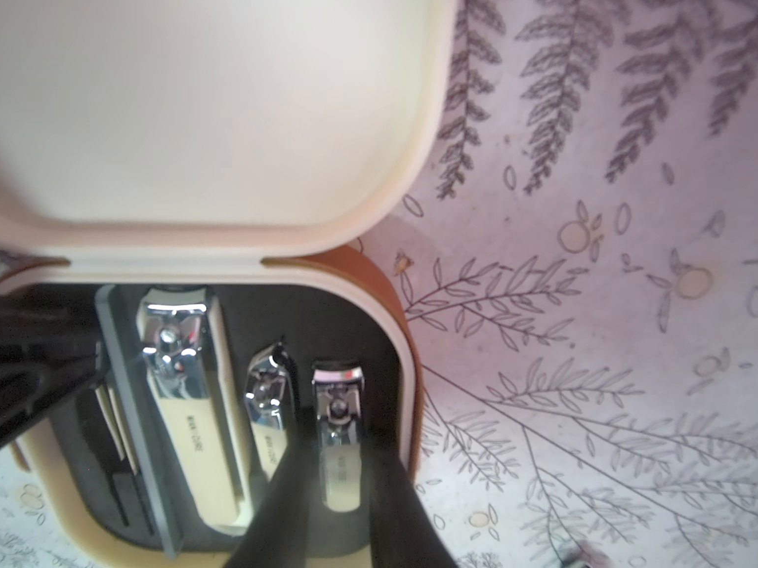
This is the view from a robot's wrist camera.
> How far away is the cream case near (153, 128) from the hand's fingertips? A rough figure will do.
The fingertips are 0.09 m from the cream case near (153, 128).
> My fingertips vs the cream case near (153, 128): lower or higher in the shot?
The fingertips are lower in the shot.
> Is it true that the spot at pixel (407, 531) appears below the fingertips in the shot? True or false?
True.
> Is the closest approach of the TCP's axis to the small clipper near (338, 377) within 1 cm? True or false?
false
